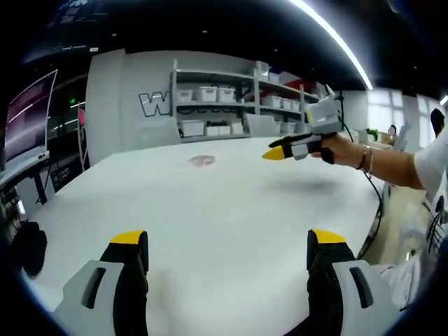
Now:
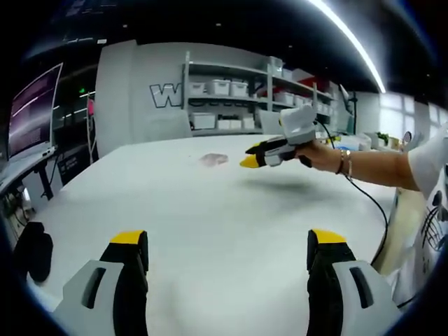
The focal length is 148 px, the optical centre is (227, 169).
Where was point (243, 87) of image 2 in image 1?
[230, 93]
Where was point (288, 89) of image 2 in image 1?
[274, 93]
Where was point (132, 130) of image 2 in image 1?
[123, 140]
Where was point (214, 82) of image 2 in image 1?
[202, 89]
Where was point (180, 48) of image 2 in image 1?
[168, 56]
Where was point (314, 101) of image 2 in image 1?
[301, 103]
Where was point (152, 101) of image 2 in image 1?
[142, 110]
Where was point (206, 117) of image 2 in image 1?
[195, 124]
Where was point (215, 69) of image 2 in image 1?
[202, 76]
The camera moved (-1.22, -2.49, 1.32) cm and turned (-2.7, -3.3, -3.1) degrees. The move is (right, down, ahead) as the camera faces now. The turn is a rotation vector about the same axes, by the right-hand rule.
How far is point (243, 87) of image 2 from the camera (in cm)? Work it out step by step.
Match in image 1: (230, 93)
Lens distortion: too large to triangulate
Estimated depth ≈ 192.4 cm
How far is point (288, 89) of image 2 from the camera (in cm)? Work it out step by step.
Match in image 1: (274, 93)
Lens distortion: too large to triangulate
Estimated depth ≈ 282.8 cm
